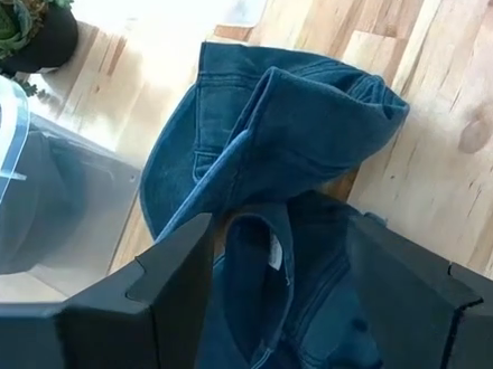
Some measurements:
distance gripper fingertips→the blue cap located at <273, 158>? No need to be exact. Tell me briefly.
Something like 10 centimeters.
